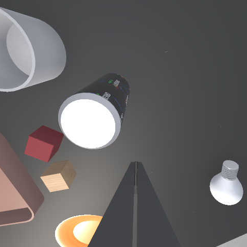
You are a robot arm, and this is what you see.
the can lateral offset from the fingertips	left: 3.1 cm
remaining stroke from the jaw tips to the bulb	8.8 cm
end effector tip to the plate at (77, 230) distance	38.1 cm
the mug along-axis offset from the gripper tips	13.4 cm
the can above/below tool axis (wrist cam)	up: 4.9 cm
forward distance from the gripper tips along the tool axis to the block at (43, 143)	10.1 cm
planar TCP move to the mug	left: 18.3 cm, up: 9.6 cm
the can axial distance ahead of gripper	0.8 cm
